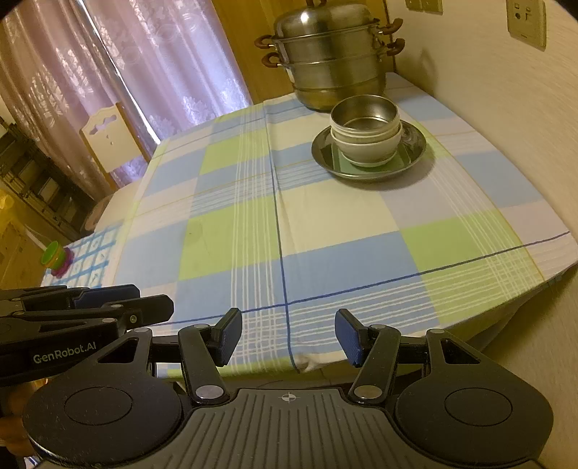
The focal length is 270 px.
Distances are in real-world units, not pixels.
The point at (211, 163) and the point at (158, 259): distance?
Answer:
The distance is about 0.287 metres.
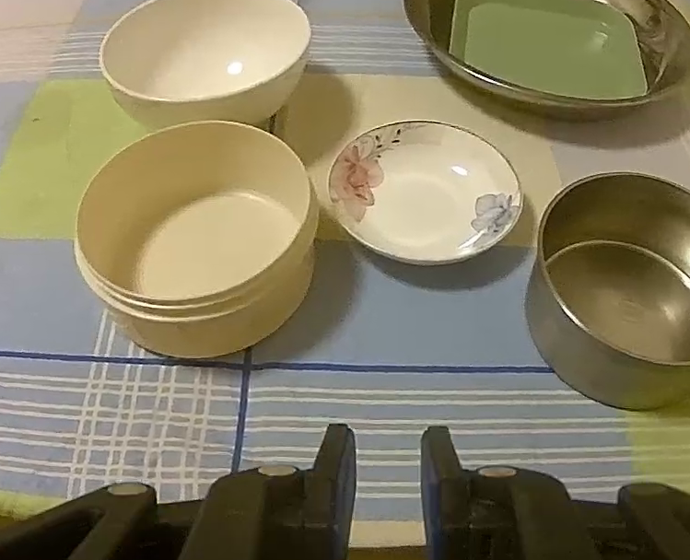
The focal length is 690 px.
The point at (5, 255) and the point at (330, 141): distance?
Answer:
The distance is about 0.206 metres.
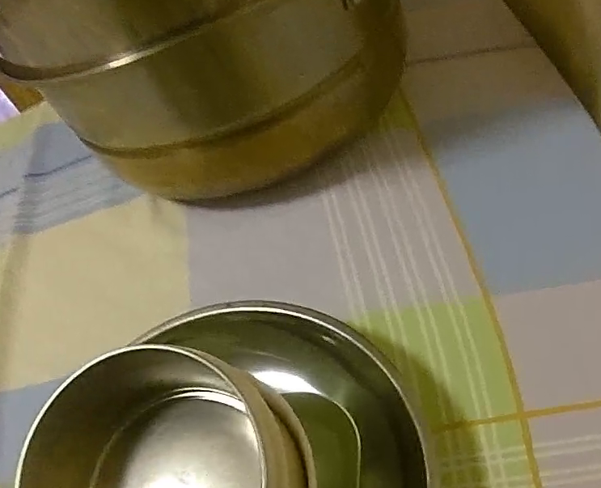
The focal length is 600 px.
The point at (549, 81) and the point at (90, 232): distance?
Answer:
The distance is about 0.370 metres.
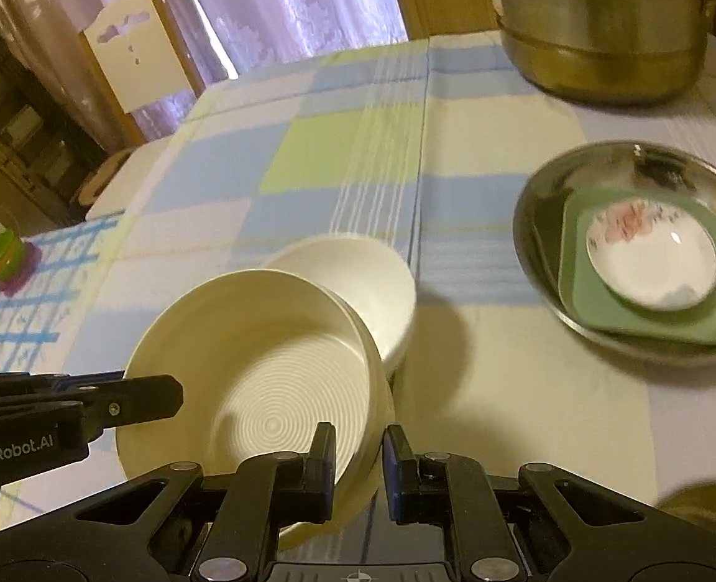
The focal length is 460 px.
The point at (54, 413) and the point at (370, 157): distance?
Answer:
The distance is about 0.416 metres.
